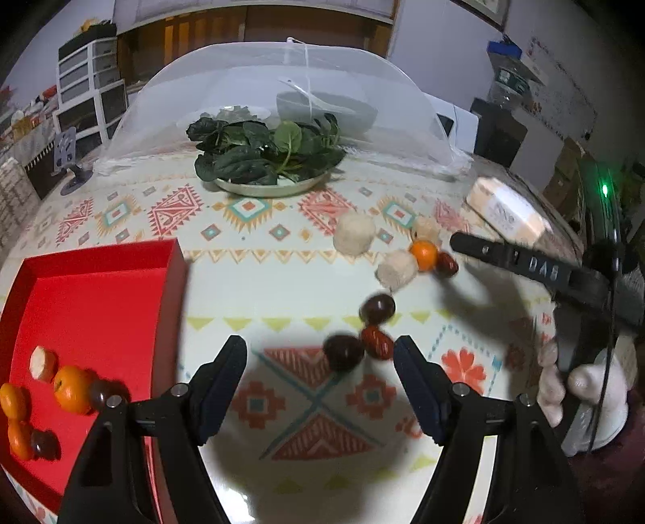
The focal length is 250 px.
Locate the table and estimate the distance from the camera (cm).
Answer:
(282, 278), 21.0 cm

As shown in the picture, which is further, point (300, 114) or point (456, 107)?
point (456, 107)

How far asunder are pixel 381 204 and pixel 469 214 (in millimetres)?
166

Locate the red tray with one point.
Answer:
(101, 306)

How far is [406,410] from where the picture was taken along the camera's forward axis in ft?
0.497

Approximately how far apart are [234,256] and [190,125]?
206 millimetres

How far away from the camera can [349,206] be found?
0.294 m

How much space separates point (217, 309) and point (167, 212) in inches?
6.02

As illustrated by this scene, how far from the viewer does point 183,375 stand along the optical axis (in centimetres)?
14.4

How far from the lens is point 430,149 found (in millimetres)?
377

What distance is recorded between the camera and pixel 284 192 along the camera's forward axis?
0.913ft

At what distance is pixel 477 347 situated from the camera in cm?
19.2

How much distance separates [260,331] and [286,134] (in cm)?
23.0

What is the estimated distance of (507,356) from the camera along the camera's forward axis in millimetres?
188

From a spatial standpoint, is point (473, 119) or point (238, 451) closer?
point (238, 451)

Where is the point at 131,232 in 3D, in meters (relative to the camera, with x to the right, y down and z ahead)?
(-0.213, -0.046, 0.217)

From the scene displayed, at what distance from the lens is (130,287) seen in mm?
173

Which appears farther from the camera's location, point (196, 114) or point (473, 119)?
point (473, 119)

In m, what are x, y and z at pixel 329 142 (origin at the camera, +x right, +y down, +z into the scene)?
(0.012, -0.181, 0.308)
